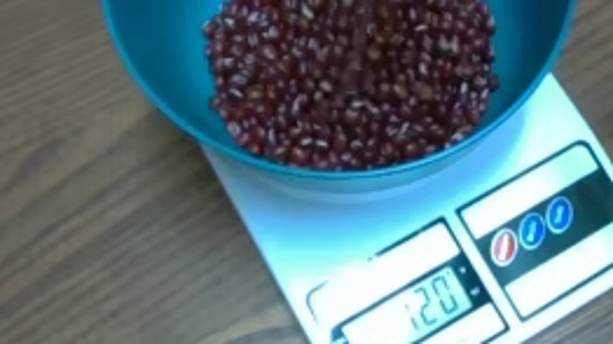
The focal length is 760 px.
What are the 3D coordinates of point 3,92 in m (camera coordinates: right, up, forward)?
(-0.138, 0.036, 0.390)

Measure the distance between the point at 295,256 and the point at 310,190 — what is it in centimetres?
2.8

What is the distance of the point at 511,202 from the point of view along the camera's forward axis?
1.049 feet

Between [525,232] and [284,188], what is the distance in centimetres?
10.5

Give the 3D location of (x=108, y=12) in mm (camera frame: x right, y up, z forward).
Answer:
(-64, 52, 274)

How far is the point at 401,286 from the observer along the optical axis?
314 millimetres

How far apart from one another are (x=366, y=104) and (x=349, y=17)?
4.1 cm

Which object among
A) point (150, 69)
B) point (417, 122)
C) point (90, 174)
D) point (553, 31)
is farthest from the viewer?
point (90, 174)

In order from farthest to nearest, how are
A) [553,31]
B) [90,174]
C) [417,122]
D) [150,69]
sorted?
[90,174] > [417,122] > [150,69] > [553,31]

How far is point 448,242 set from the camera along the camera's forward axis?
31.7 centimetres

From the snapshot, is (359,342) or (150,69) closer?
(150,69)

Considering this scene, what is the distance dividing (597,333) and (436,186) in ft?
0.318

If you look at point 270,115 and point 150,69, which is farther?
point 270,115

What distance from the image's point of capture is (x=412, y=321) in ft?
1.018

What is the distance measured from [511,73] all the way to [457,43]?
27 mm

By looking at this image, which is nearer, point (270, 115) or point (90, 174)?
point (270, 115)

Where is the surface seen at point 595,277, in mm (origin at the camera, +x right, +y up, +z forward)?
(124, -45, 309)

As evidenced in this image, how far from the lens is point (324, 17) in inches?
13.03

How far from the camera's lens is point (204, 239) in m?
0.352

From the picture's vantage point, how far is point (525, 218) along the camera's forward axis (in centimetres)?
31.7

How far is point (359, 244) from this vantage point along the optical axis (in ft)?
1.051

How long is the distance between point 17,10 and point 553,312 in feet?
0.964

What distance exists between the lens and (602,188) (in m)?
0.318
